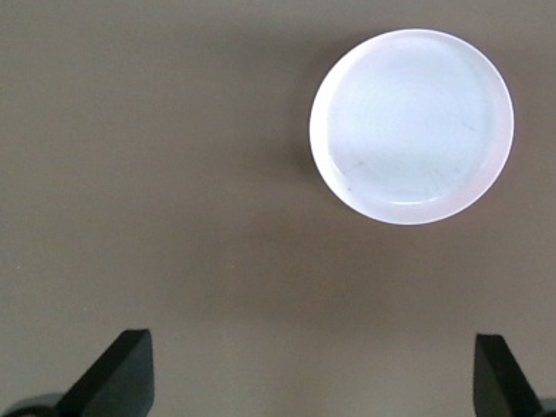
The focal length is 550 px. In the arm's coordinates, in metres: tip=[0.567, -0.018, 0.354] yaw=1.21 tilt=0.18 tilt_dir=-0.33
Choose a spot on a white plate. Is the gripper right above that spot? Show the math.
White plate: pixel (412, 118)
Going straight down, the gripper lands at: (335, 101)
Offset right in the image: about 0.071 m
Offset up in the image: about -0.018 m
Image right, in the arm's axes = (cos(yaw), sin(yaw)) = (cos(1.21), sin(1.21)) = (0.353, 0.936)
Image up, in the arm's axes = (-sin(yaw), cos(yaw)) = (-0.936, 0.353)
Move = offset right * image right + offset up * image up = 0.071 * (0.353, 0.936) + (-0.018) * (-0.936, 0.353) = (0.042, 0.060) m
Target = tip + move = (0.567, -0.018) + (0.042, 0.060) = (0.609, 0.042) m
Distance to move = sqrt(0.042^2 + 0.060^2) = 0.073 m
Lined up (within 0.02 m)? 0.073 >= 0.02, so no
